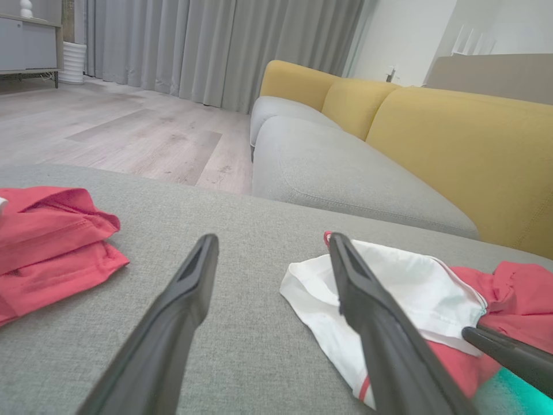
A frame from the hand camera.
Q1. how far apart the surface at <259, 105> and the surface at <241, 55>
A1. 1.534 m

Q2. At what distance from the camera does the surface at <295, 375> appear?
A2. 0.177 m

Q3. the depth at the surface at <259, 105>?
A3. 2.128 m

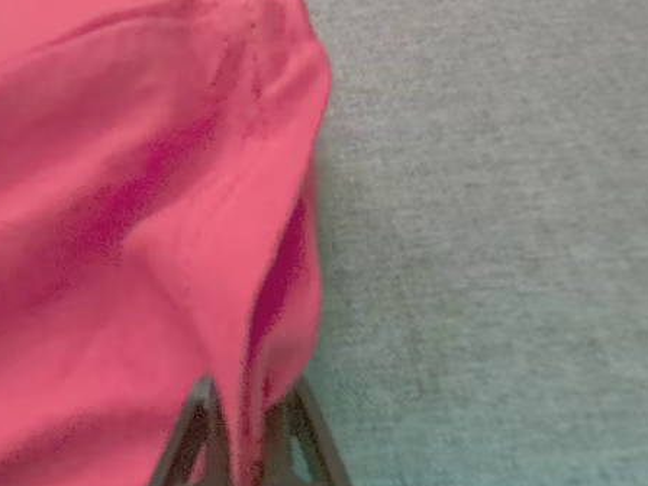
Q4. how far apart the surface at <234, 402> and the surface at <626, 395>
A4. 0.063 m

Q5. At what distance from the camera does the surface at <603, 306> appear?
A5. 0.124 m

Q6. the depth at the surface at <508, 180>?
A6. 0.143 m

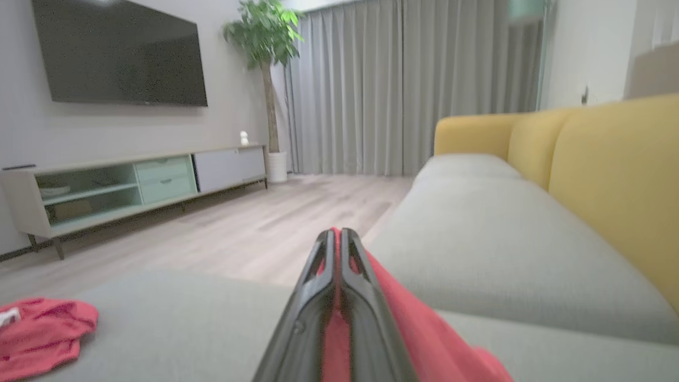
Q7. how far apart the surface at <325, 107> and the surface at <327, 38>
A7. 0.802 m

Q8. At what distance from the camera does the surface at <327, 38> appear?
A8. 3.696 m

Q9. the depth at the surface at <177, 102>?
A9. 2.434 m

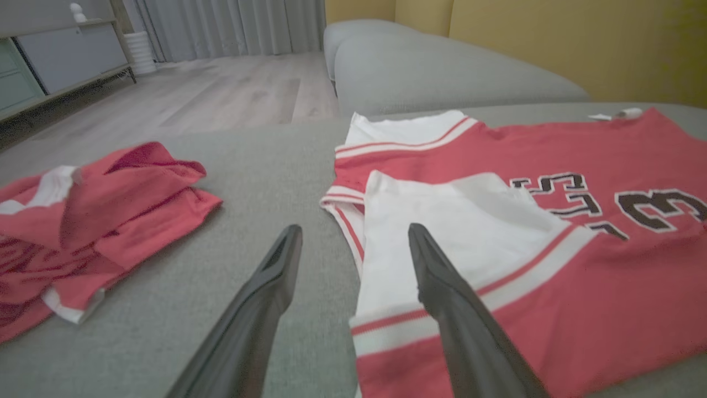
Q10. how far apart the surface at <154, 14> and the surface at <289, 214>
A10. 3.927 m

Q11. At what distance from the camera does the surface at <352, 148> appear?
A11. 0.259 m

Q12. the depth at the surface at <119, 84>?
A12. 2.268 m

